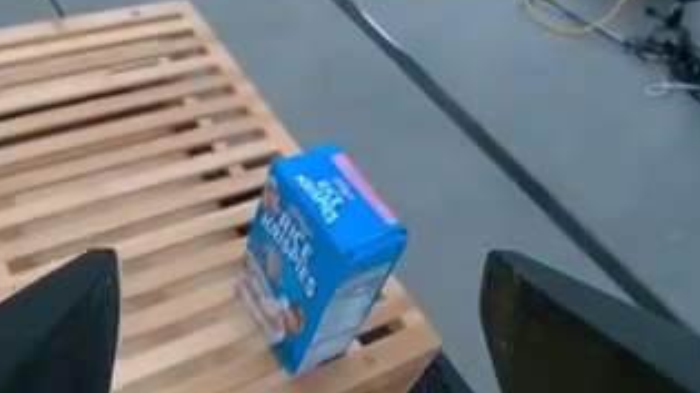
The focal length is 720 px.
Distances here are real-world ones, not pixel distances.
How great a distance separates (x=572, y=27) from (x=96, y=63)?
2.48 meters

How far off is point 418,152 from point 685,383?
2049 millimetres

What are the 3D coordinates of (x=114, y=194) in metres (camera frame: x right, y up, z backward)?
(-0.169, 0.001, -0.494)

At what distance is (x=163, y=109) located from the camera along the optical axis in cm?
57.3

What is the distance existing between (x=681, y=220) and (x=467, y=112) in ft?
2.18

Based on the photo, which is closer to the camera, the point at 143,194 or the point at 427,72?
the point at 143,194

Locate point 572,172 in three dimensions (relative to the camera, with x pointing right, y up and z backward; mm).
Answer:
(638, 76, -2218)

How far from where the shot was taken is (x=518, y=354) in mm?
99

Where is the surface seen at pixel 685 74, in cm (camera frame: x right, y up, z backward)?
(117.1, 43.9, -271.9)

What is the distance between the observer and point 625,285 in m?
1.96

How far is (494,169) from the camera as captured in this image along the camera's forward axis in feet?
7.02

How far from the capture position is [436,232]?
1922 mm

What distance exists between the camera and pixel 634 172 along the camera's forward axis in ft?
7.51

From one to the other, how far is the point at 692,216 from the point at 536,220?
1.647 feet

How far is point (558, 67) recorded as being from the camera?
2576mm

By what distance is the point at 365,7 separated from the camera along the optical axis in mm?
2548

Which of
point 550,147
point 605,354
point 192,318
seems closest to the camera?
point 605,354

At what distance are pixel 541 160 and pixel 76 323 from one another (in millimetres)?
2224

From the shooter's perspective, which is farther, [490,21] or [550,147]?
[490,21]

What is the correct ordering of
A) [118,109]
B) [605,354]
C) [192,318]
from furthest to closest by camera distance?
[118,109], [192,318], [605,354]

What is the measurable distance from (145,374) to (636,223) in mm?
1946

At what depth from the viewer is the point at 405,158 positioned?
6.802 ft

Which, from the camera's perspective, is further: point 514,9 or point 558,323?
point 514,9
